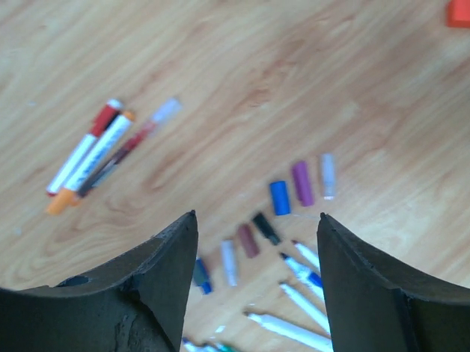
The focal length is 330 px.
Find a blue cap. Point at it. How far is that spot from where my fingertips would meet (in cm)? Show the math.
Where the fingertips would meet: at (258, 220), depth ≈ 14.9 cm
Blue cap: at (278, 186), depth ≈ 29.6 cm
Forward = object depth - fingertip depth = 29.6 - 14.9 = 14.7 cm
Right of the fingertips ≈ 1.7 cm
Down from the fingertips ≈ -1.4 cm
Straight-line distance = √(forward² + right² + down²) = √(14.7² + 1.7² + (-1.4)²) = 14.9 cm
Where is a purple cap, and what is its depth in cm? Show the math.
Pixel: (300, 168)
Opposite edges: (298, 162), (306, 205)
Size in pixels = √((306 - 298)² + (205 - 162)²) = 44 px
True size ≈ 4.1 cm
Depth = focal length × true size / size in pixels = 330 × 4.1 / 44 = 30.7 cm
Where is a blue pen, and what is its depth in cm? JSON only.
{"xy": [307, 276], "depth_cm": 29.2}
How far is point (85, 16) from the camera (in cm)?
32.2
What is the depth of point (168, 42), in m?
0.319
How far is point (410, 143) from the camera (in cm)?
30.9
